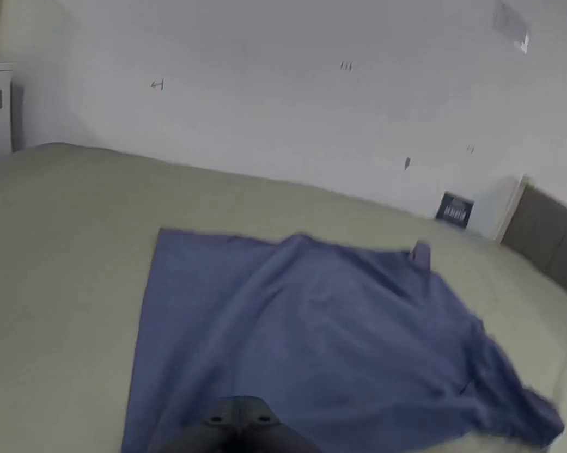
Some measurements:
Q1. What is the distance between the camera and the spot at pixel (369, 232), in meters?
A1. about 0.817m

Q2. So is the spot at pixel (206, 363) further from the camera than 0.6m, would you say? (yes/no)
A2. no

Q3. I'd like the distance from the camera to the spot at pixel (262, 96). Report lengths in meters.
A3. about 1.052m

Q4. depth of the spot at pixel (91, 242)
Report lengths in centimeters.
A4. about 44.8cm

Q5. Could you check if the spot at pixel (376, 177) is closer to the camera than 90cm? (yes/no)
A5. no

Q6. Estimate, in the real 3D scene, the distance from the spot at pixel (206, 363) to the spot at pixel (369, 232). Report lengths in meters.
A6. about 0.621m

